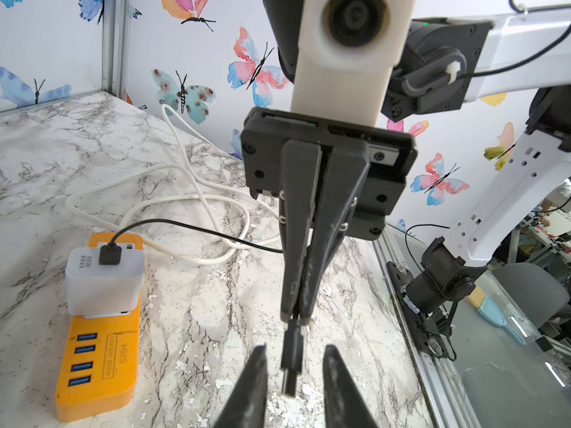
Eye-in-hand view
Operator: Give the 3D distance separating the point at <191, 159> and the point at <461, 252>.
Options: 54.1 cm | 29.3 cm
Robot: 54.1 cm
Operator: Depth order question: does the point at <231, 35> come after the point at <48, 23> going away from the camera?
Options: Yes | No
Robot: Yes
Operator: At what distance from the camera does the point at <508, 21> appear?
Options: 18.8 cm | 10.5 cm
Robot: 18.8 cm
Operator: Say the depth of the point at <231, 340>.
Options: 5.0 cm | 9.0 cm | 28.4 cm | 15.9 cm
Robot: 28.4 cm
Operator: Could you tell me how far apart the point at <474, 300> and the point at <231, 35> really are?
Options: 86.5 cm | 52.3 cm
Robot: 86.5 cm
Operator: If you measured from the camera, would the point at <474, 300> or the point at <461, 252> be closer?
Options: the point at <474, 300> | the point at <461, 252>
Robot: the point at <461, 252>
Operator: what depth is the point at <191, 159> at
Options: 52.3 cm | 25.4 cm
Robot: 52.3 cm
